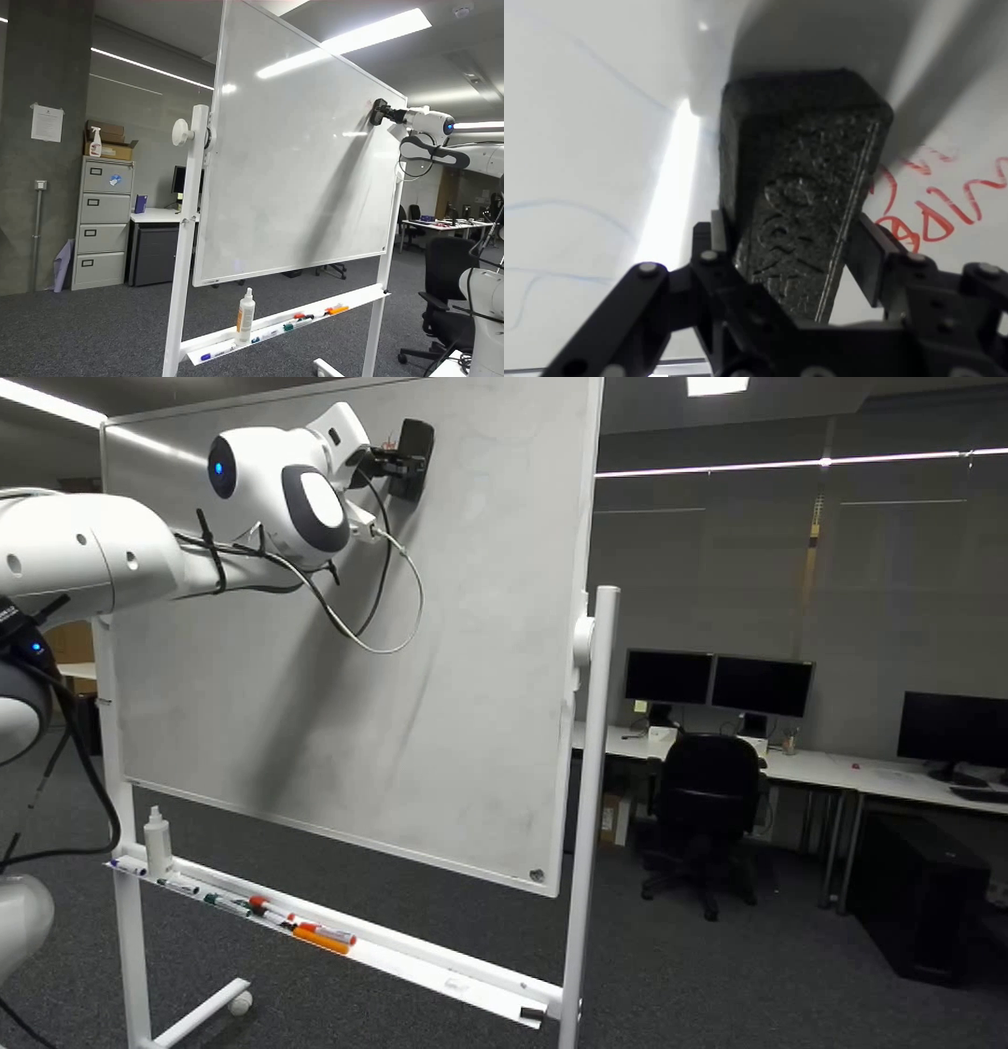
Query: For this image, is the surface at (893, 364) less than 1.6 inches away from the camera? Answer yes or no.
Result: No
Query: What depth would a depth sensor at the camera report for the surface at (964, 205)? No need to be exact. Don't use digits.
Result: Seven inches
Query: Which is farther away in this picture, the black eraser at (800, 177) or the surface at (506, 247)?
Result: The surface at (506, 247)
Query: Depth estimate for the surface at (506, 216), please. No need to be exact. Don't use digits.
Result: Seven inches
